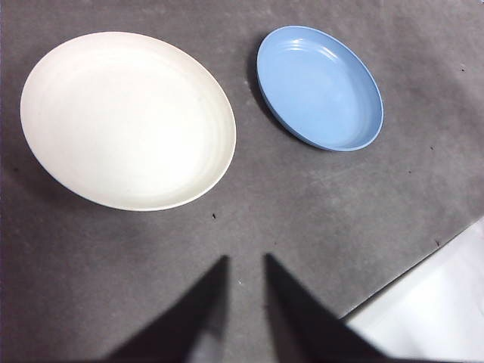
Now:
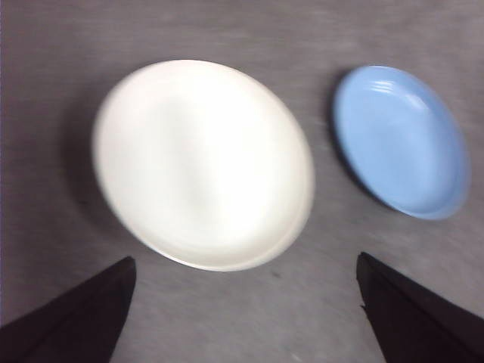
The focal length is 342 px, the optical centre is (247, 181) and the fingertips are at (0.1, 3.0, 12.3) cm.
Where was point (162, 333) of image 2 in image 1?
[107, 277]
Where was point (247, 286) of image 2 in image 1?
[187, 228]
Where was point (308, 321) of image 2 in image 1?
[248, 251]
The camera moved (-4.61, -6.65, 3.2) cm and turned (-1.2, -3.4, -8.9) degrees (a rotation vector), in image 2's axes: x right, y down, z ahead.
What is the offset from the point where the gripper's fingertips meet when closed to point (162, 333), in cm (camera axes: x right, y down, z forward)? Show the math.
Match in image 1: (107, 277)
Lens distortion: small
With the camera's turn undone = (107, 277) rotated by (1.2, 3.4, 8.9) degrees = (119, 247)
Shift in y = 247 - 333 = -86 px
Pixels from centre = 247 - 181 = 66 px
Depth = (focal length * move down - pixels from centre * move ahead) / shift = (342 * (-6.65) - 66 * 3.2) / (-86) = (-2274.3 - 211.2) / (-86) = -2485.5 / (-86) = 28.9 cm
Right of the camera = (x - centre x) * depth / focal length = (162 - 247) * 28.9 / 342 = -7.2 cm
Down from the camera = (y - centre y) * depth / focal length = (333 - 181) * 28.9 / 342 = 12.8 cm
From the fingertips = (right, down, depth) - fingertips = (-7.2, 12.8, 28.9) - (0.1, 3.0, 12.3) = (-7.3, 9.8, 16.6) cm
Between the fingers? no
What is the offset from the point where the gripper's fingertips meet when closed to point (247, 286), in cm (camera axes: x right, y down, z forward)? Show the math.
Match in image 1: (187, 228)
Lens distortion: small
With the camera's turn undone = (187, 228) rotated by (1.2, 3.4, 8.9) degrees = (202, 212)
Shift in y = 212 - 286 = -74 px
Pixels from centre = 212 - 181 = 31 px
Depth = (focal length * move down - pixels from centre * move ahead) / shift = (342 * (-6.65) - 31 * 3.2) / (-74) = (-2274.3 - 99.2) / (-74) = -2373.5 / (-74) = 32.1 cm
Right of the camera = (x - centre x) * depth / focal length = (247 - 247) * 32.1 / 342 = 0.0 cm
Down from the camera = (y - centre y) * depth / focal length = (286 - 181) * 32.1 / 342 = 9.9 cm
From the fingertips = (right, down, depth) - fingertips = (0.0, 9.9, 32.1) - (0.1, 3.0, 12.3) = (-0.1, 6.9, 19.8) cm
Between the fingers? no
